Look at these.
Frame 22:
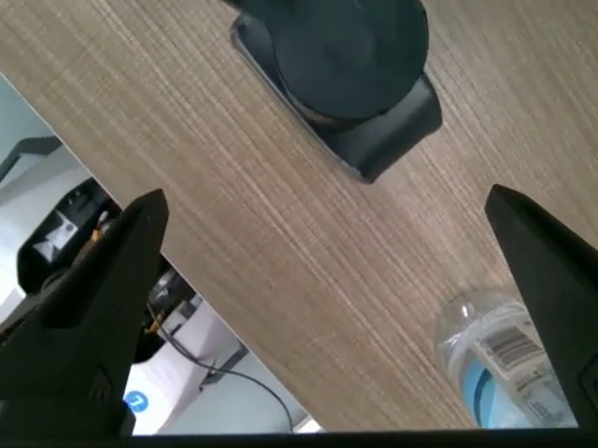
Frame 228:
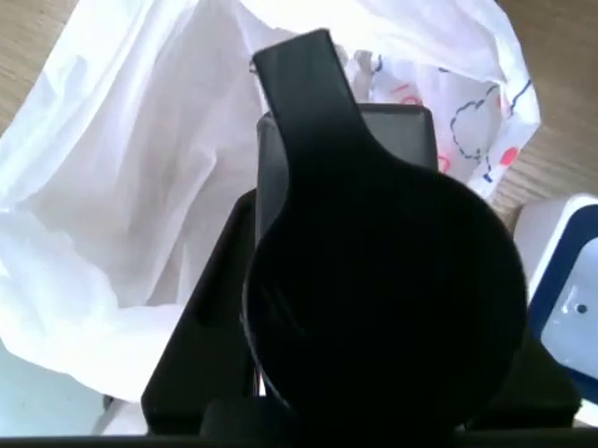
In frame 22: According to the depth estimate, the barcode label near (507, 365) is 16.8 cm from the camera.
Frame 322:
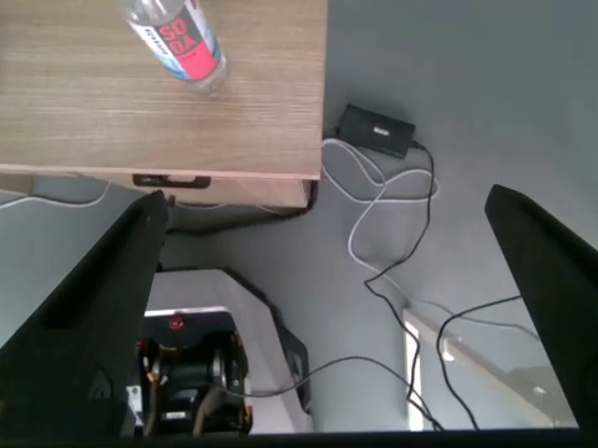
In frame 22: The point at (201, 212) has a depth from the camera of 22.6 cm.
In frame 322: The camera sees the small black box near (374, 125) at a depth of 115.5 cm.
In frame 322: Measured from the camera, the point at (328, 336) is 117.0 cm away.
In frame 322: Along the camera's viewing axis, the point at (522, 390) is 57.5 cm out.
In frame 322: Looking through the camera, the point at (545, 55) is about 122.1 cm away.
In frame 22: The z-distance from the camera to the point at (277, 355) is 24.2 cm.
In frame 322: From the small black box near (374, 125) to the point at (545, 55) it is 57.6 cm.
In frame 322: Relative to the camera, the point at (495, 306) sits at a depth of 118.1 cm.
